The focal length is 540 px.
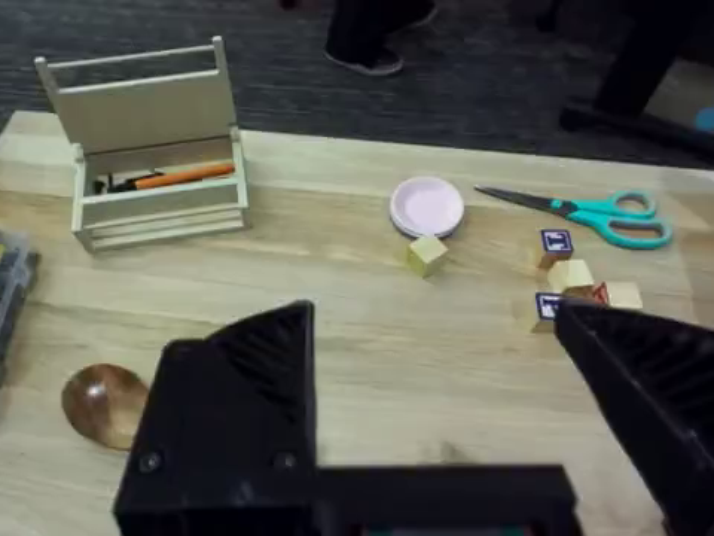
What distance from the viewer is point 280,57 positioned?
2083 mm

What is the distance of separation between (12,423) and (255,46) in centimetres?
193.0

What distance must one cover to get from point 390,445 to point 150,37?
2136 mm

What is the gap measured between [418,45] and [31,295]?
1.932 meters

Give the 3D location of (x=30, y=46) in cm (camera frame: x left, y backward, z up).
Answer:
(129.3, -206.5, 87.6)

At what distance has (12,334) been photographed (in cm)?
52.1

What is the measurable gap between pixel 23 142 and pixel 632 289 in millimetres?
720

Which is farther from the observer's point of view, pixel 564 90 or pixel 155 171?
pixel 564 90

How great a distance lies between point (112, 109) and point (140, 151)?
0.192ft

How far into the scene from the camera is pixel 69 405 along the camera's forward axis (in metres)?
0.466

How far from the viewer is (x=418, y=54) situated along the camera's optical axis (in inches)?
83.71

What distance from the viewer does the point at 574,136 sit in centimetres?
191.6

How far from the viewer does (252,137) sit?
679mm

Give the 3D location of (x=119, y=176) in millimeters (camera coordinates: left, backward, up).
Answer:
(280, -621, 108)

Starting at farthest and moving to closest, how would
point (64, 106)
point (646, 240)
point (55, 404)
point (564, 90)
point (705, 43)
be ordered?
point (705, 43)
point (564, 90)
point (646, 240)
point (64, 106)
point (55, 404)

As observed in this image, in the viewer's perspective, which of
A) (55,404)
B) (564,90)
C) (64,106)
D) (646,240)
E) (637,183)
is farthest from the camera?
(564,90)

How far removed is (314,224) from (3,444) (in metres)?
0.371

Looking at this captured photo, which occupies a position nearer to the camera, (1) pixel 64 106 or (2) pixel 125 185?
(1) pixel 64 106

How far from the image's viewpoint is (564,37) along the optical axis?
2.216 metres

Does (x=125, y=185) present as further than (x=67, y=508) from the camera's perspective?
Yes

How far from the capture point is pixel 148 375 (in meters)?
0.506

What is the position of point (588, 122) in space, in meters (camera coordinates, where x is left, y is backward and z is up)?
(-0.771, -1.885, 0.486)

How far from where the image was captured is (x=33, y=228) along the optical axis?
0.590m
